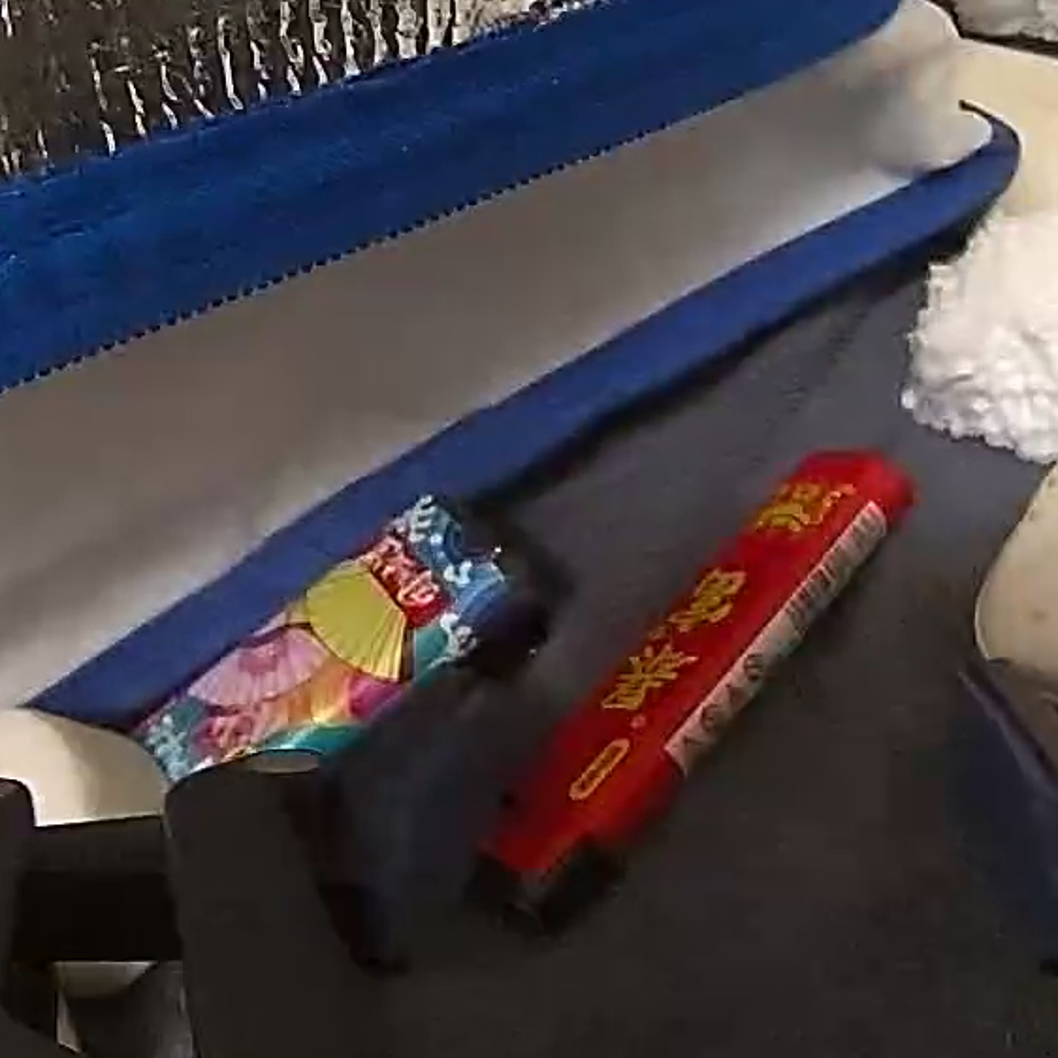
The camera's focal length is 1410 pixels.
**Question:** If you guide a person sharing the camera's view toward the colourful lighter seen at (358, 625) by clock directions, with 12 straight ahead, is it closer to 3 o'clock or 9 o'clock?
**Answer:** 9 o'clock

**Question:** If the colourful lighter seen at (358, 625) were dragged vertically to the bottom of the photo, would the bottom-left quarter contain it?
**Answer:** Yes

